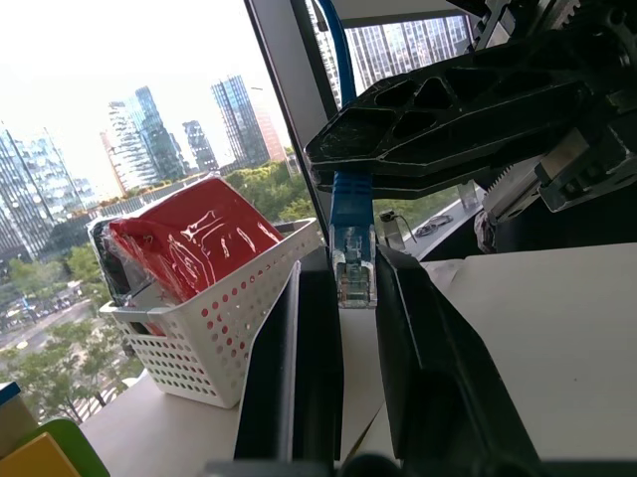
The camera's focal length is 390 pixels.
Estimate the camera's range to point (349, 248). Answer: 3.5 inches.
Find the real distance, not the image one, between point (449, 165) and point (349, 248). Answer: 1.4 inches.
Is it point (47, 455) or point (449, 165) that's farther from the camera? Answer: Point (47, 455).
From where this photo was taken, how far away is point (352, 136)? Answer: 3.8 inches.
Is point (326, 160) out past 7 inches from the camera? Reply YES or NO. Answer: NO.
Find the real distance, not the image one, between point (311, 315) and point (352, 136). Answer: 1.9 inches.
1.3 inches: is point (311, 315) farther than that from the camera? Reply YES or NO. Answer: YES.
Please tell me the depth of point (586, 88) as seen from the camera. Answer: 3.6 inches.
